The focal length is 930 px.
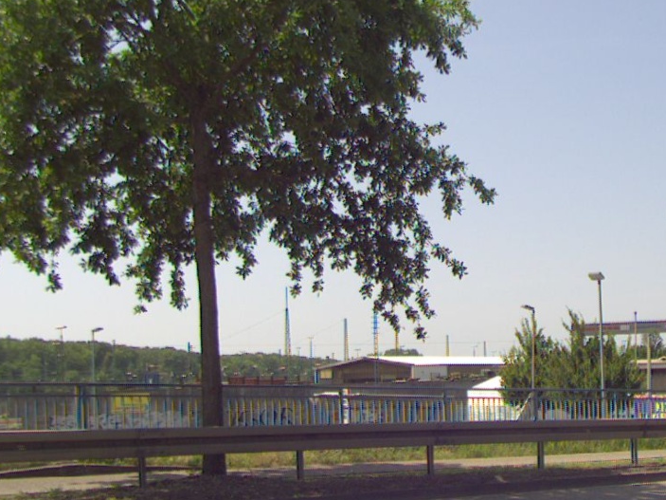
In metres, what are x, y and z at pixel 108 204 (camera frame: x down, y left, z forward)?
(-0.58, 3.11, 13.88)

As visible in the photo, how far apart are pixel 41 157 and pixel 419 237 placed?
5009 millimetres

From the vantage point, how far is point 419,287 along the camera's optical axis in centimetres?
1384

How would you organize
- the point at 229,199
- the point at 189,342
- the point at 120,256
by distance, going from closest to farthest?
1. the point at 189,342
2. the point at 120,256
3. the point at 229,199

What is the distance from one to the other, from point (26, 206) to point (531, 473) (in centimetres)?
772

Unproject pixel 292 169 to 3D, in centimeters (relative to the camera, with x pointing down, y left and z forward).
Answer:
(-100, 51, 1276)

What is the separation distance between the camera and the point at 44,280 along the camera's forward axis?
527 inches

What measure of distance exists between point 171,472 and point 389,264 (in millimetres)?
4434

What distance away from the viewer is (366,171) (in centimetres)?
1357

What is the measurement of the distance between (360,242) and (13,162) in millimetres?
4986

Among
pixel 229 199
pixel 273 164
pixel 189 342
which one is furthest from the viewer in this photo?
pixel 229 199

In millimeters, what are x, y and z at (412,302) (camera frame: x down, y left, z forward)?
(734, -1193, 13788)

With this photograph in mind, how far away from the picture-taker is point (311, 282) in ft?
37.8

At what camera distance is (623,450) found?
16.3m

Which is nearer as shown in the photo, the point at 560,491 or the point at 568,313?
the point at 560,491

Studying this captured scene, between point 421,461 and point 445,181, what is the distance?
13.4 feet

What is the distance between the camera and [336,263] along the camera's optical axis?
564 inches

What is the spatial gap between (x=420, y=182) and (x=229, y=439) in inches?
178

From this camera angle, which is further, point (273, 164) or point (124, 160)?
point (273, 164)

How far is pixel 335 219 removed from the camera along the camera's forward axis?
13940 mm

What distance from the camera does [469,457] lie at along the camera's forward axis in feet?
48.9

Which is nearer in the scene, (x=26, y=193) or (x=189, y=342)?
(x=189, y=342)

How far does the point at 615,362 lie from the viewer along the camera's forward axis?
42364mm
